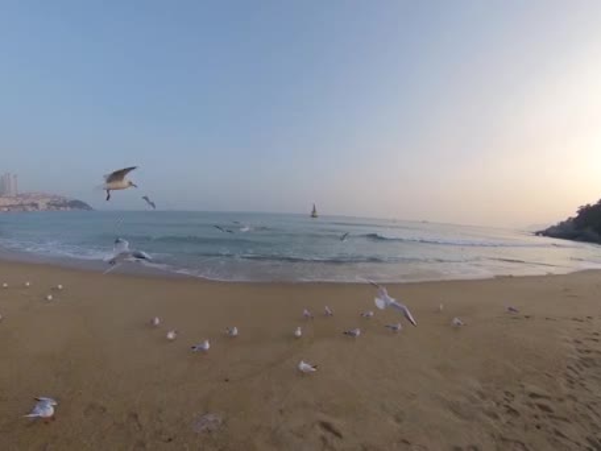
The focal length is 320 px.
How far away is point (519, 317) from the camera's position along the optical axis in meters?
8.37

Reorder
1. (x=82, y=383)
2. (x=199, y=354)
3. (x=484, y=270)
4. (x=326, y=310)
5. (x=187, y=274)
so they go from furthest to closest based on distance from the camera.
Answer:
(x=484, y=270) → (x=187, y=274) → (x=326, y=310) → (x=199, y=354) → (x=82, y=383)

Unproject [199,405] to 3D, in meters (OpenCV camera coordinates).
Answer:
(-1.35, 2.44, 4.39)

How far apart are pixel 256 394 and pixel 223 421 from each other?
2.28ft

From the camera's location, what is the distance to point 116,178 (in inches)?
371

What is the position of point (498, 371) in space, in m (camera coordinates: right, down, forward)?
(3.37, 2.48, 5.30)

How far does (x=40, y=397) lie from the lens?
4.44 meters

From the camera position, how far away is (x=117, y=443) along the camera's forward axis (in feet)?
12.0

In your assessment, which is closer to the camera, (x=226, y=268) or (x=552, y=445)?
(x=552, y=445)

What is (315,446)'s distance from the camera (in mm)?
3605

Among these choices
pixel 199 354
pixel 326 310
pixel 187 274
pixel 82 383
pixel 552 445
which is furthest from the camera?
pixel 187 274

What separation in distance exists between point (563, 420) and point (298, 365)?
3742 millimetres

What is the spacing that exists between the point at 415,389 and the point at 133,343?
17.4 ft

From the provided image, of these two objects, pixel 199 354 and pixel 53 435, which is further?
pixel 199 354

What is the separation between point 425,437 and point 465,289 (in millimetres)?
9207

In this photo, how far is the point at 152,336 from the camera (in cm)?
680

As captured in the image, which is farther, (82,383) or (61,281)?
(61,281)

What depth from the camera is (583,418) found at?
13.0 ft

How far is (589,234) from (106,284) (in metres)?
82.8

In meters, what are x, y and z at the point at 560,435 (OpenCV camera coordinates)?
(3.06, 2.48, 3.64)

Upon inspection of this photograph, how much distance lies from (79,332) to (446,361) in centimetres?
741

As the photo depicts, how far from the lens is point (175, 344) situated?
6417 millimetres

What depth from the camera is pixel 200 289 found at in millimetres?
10841
